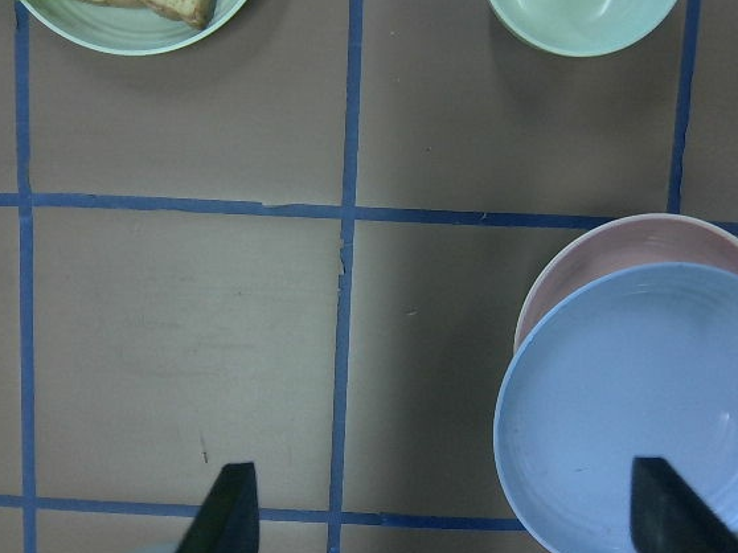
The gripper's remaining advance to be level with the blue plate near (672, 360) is 9.8 inches.
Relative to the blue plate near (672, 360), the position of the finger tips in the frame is lower.
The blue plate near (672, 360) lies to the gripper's right.
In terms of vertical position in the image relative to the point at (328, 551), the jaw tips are further up.
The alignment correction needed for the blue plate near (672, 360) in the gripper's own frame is 6.9 inches to the right and 1.6 inches down.
